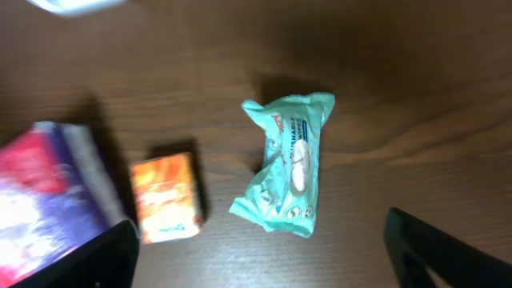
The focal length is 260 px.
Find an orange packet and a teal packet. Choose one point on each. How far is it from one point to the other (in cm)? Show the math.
Orange packet: pixel (162, 176), depth: about 22.5 cm
Teal packet: pixel (276, 205), depth: about 20.9 cm
Gap in the image plane: about 10.0 cm
Depth gap = 22.5 - 20.9 = 1.6 cm
Straight-line distance = sqrt(gap in the image plane^2 + depth gap^2) = sqrt(10.0^2 + 1.6^2) = 10.1 cm
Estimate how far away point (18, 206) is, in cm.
20.4
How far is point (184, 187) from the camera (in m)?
0.226
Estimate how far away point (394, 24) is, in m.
0.236
